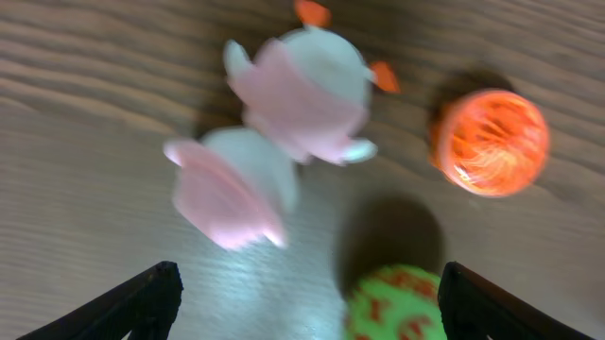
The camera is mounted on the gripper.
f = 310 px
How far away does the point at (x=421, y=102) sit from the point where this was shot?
About 17.0 cm
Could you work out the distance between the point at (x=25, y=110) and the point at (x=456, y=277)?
About 21.4 cm
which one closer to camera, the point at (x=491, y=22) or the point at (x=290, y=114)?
The point at (x=290, y=114)
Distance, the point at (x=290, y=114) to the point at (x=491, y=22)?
About 12.6 cm
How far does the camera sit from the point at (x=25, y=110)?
About 16.1 cm
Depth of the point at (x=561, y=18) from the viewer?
About 16.5 cm
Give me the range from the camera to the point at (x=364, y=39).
About 16.3 cm
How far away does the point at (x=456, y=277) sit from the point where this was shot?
About 8.4 cm
